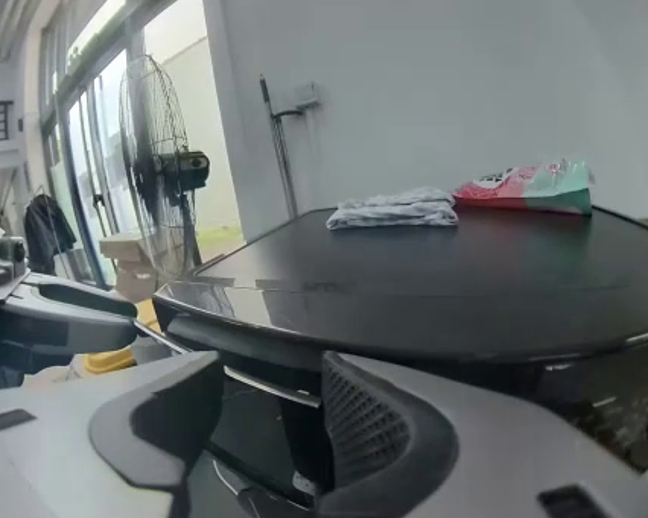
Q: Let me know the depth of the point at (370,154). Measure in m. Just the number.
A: 0.774
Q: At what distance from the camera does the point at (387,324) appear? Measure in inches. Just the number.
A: 5.1
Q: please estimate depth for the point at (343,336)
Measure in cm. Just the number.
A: 12.5
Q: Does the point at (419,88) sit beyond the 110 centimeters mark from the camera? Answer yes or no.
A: No.
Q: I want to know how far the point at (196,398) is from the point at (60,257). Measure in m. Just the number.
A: 3.858
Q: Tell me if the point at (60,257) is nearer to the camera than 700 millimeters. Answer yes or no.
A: No.
